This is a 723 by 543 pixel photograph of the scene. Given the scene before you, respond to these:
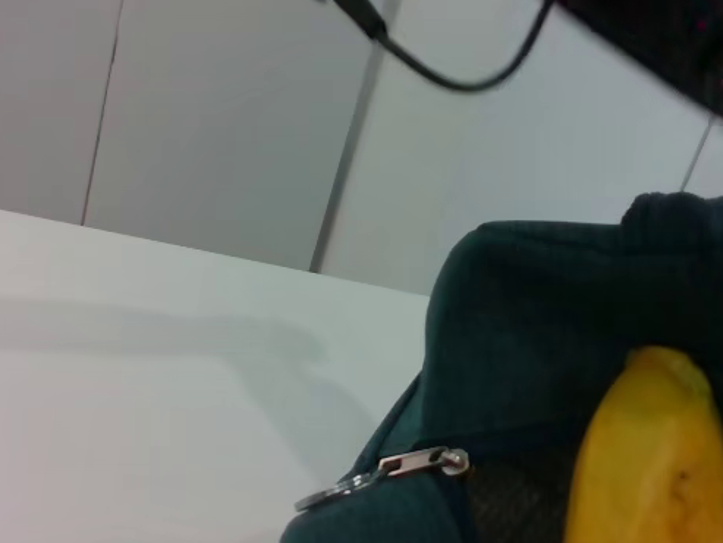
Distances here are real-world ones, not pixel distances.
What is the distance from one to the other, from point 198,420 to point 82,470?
0.248ft

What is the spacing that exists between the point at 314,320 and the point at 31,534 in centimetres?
29.5

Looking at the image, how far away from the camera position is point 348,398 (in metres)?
0.53

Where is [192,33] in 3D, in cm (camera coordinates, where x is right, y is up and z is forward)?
(-20.9, 29.6, 113.3)

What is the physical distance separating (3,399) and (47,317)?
9.0 cm

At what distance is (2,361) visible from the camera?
0.45 m

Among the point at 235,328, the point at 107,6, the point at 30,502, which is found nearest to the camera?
the point at 30,502

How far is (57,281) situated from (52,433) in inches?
6.39

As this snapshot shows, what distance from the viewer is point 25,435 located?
39.7cm

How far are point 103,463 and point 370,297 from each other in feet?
1.07

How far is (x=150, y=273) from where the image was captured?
0.60m

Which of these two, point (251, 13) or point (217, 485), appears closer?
point (217, 485)

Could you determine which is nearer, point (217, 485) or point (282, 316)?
point (217, 485)

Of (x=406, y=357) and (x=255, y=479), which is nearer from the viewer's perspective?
(x=255, y=479)

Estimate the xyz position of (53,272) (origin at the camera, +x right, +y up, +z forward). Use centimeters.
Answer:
(-18.6, -0.1, 55.3)

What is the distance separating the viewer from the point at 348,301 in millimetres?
670

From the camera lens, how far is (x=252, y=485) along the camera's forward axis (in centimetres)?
41.5

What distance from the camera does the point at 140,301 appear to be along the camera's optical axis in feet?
1.82

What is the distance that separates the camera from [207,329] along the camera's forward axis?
549mm

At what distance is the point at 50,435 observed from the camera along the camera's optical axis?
40.3cm

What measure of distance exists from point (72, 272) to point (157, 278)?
2.18 inches

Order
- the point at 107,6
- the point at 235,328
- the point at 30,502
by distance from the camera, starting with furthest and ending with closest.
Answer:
the point at 107,6 → the point at 235,328 → the point at 30,502

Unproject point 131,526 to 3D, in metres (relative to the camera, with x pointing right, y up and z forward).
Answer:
(-0.092, -0.102, 0.363)
